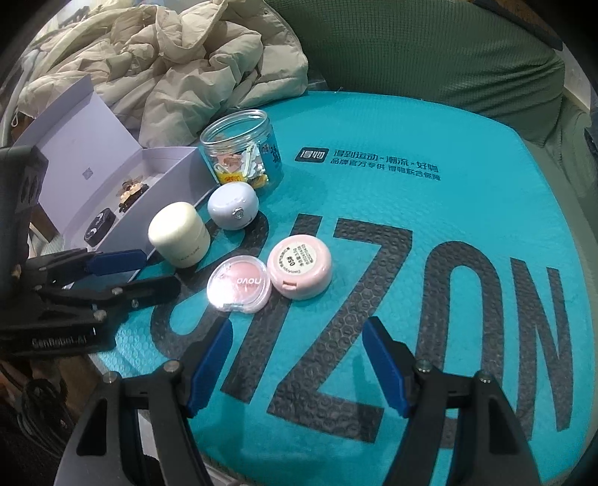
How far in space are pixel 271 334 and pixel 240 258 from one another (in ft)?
0.227

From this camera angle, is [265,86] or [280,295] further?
[265,86]

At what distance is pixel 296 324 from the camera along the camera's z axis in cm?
16.1

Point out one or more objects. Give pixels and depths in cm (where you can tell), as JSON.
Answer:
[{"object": "pink round case", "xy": [301, 267], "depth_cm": 16.2}, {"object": "blush compact", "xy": [239, 288], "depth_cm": 17.5}, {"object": "clear jar", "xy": [241, 150]}, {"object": "teal bubble mailer", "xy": [467, 209], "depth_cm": 18.8}, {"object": "beige puffer jacket", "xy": [157, 64]}]

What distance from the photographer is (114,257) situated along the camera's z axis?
151 millimetres

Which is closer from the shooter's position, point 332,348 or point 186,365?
point 186,365

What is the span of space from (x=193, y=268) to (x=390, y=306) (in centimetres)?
17.7

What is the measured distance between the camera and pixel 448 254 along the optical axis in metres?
0.167

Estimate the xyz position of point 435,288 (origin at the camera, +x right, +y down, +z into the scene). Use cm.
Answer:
(10.8, 2.3, 15.4)

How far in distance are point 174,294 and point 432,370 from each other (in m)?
0.145

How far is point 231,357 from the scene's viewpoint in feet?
0.500

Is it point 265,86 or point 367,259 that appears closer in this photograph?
point 367,259

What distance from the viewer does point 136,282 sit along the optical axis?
0.110 meters

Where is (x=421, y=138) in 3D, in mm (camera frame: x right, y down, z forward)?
(184, -176, 269)

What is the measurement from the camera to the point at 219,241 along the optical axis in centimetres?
21.9

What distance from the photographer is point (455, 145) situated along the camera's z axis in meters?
0.250

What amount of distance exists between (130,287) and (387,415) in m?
0.173

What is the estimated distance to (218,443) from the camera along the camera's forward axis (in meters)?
0.114
